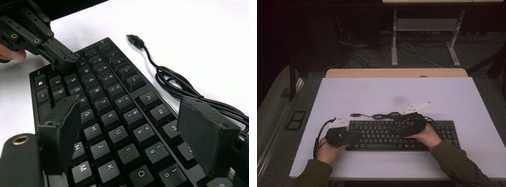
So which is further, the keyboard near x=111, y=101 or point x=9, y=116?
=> Point x=9, y=116.
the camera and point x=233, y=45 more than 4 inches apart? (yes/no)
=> Yes.
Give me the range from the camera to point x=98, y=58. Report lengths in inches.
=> Approximately 8.6 inches.
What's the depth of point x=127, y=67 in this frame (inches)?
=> Approximately 7.6 inches.
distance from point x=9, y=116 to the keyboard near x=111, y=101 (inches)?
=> Approximately 5.4 inches.
